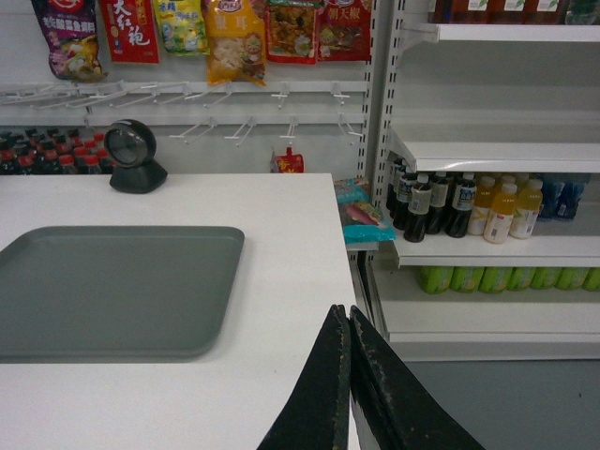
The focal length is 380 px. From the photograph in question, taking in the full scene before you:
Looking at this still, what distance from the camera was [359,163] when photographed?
4.301 feet

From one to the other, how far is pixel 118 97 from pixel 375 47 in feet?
2.632

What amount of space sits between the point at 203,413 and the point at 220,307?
5.27 inches

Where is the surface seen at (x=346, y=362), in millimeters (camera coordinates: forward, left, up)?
(80, -8, -28)

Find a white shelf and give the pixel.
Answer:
(487,149)

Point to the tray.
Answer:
(103, 291)

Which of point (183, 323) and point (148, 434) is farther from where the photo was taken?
point (183, 323)

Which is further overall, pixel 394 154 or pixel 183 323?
pixel 394 154

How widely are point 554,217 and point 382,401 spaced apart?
146.7 centimetres

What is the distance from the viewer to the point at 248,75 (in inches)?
43.20

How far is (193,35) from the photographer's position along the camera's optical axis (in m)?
1.041

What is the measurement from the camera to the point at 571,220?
127.9cm

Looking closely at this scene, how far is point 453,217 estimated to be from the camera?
1.154m

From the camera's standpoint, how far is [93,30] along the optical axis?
101.9 centimetres

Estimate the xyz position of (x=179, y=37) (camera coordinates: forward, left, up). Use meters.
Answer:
(1.043, 0.353, 0.542)

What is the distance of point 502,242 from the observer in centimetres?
115.0

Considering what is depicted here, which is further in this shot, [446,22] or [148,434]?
[446,22]

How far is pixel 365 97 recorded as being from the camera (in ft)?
3.930

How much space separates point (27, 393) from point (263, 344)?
0.759 feet
